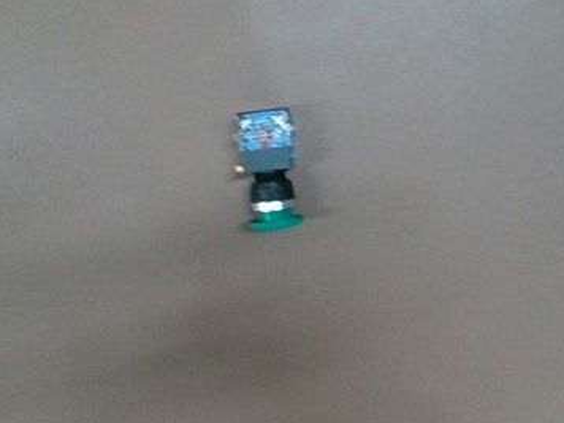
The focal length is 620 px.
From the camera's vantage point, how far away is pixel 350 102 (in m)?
0.409

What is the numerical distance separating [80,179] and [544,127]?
317 millimetres

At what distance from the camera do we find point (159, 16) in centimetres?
40.8

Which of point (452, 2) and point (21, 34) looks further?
point (21, 34)

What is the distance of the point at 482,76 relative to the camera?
399 millimetres

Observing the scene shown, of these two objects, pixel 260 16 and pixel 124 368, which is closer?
pixel 260 16

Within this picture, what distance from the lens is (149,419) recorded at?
0.462 meters

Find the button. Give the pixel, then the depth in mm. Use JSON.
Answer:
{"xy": [265, 173], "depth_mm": 394}

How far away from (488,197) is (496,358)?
0.117 meters

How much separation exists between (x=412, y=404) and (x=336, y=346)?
7.1 centimetres

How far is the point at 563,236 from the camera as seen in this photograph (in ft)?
1.356

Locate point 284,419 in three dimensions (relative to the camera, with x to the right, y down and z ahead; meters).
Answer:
(0.002, 0.155, 0.453)

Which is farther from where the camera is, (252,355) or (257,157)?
(252,355)

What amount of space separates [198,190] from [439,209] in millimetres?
166

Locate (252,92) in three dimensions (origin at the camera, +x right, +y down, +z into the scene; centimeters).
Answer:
(-2.0, -7.9, 41.3)

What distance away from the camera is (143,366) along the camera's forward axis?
454mm

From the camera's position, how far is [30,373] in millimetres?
463

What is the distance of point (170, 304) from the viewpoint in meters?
0.445
